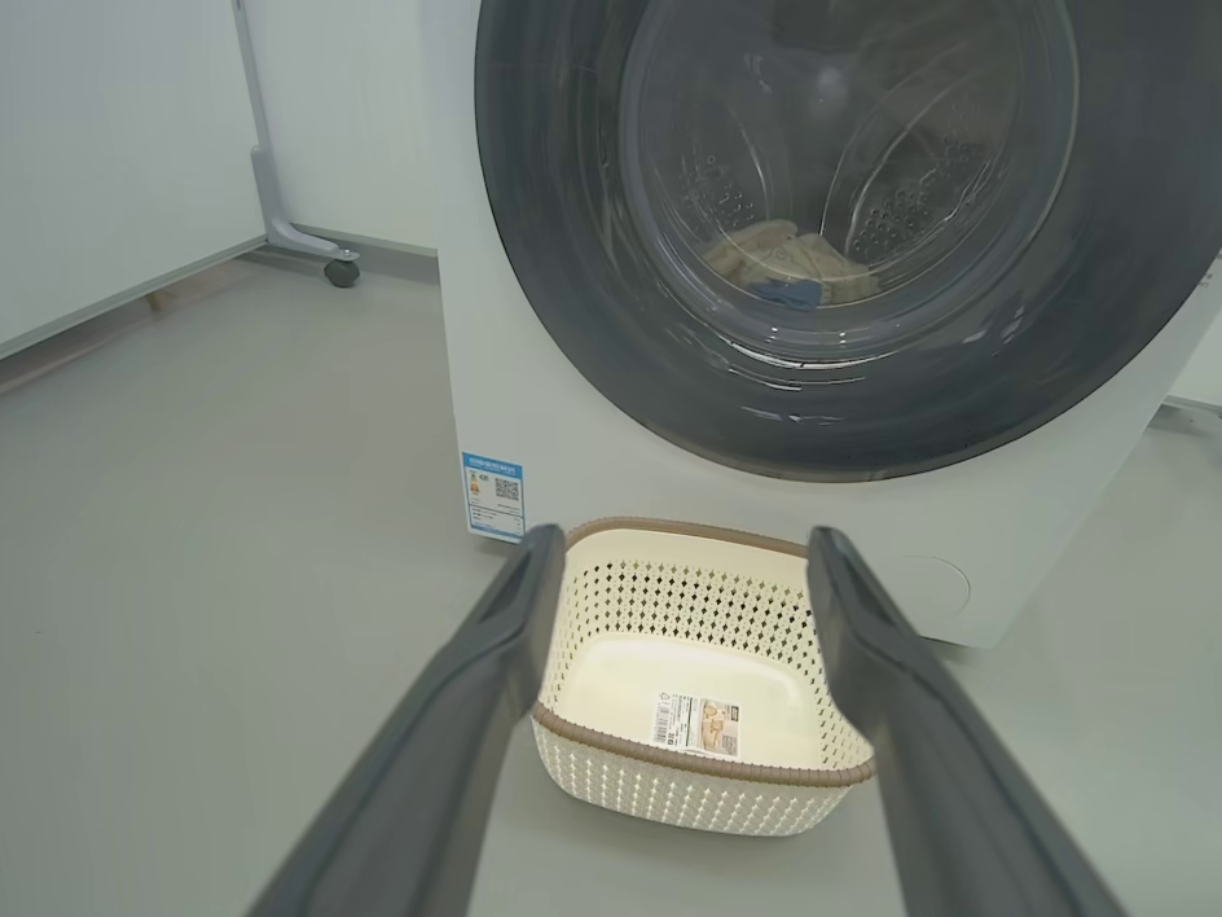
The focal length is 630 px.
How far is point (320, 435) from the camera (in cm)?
85.3
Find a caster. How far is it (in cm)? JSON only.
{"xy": [341, 270], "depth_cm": 126.8}
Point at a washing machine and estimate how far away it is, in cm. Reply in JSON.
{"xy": [847, 231], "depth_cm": 47.3}
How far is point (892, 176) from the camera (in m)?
0.443
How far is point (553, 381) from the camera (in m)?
0.554
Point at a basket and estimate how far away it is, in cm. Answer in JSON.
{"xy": [680, 759], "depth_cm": 40.1}
